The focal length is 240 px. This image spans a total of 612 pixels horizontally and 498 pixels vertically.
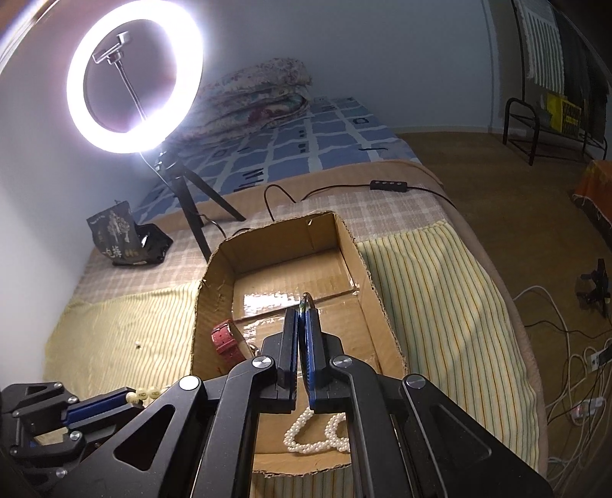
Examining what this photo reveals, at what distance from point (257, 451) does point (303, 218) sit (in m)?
0.268

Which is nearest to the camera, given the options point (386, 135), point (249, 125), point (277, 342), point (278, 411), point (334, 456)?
point (278, 411)

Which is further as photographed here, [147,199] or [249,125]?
[249,125]

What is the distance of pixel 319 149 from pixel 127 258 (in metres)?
0.583

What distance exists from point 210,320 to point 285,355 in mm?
191

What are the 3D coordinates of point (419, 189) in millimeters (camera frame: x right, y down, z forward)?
(211, -116, 373)

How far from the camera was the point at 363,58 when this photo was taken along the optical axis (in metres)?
1.039

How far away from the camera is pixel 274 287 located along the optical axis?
0.299 m

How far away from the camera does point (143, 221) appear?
63.5cm

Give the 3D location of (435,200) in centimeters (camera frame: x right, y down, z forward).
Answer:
(22.6, -9.0, 34.1)

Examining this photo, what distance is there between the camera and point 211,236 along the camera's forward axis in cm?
43.9

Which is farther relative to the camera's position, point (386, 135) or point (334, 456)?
point (386, 135)

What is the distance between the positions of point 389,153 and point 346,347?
501 millimetres

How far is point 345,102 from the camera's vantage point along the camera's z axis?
3.538ft

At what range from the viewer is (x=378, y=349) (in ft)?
0.668

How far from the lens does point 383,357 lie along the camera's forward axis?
187mm

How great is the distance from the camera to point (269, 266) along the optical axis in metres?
0.328

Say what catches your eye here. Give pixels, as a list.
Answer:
- pearl necklace (318, 433)
